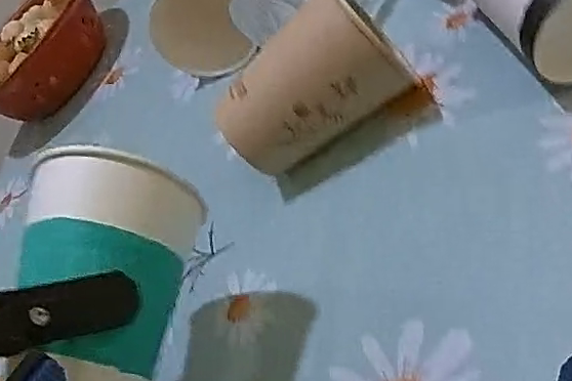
How wide is the brown cup at (x=328, y=70) where the fingers would close on it, in m?
0.057m
Estimate the physical length of the brown cup at (x=328, y=70) from the picture. [m]
0.090m
depth from camera for the brown cup at (x=328, y=70)
[m]
0.280m
